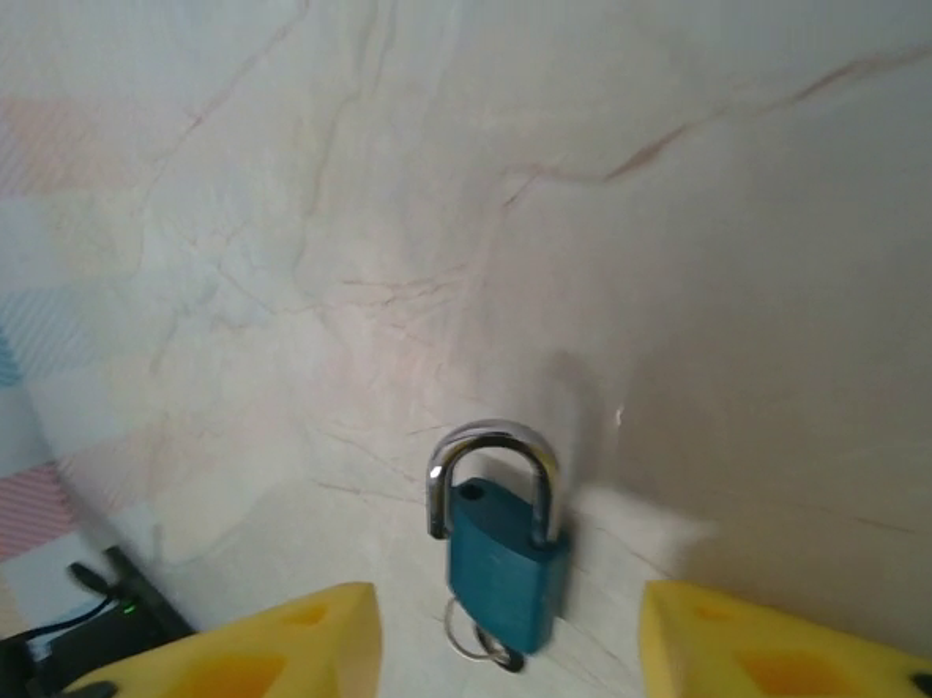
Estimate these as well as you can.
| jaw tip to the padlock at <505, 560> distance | 0.015 m |
